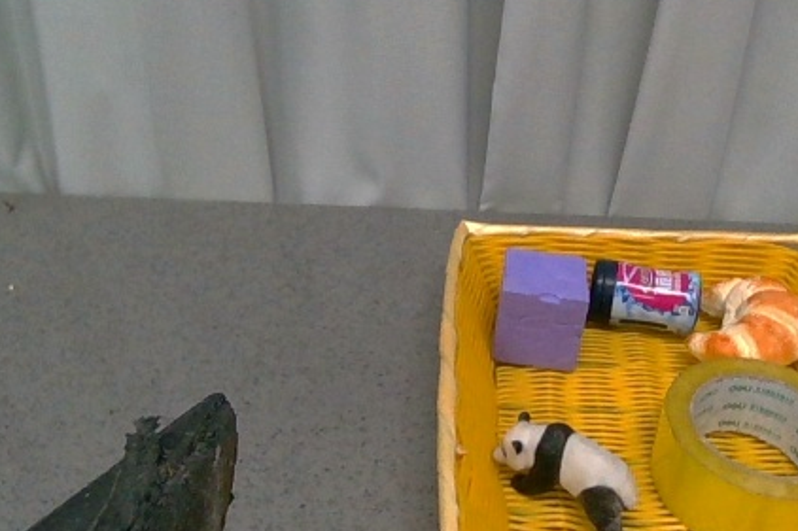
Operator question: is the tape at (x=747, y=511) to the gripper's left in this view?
No
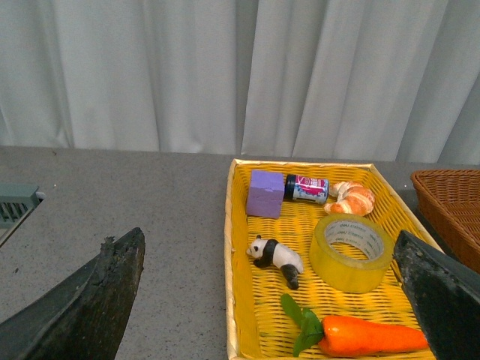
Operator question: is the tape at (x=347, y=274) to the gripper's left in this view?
No
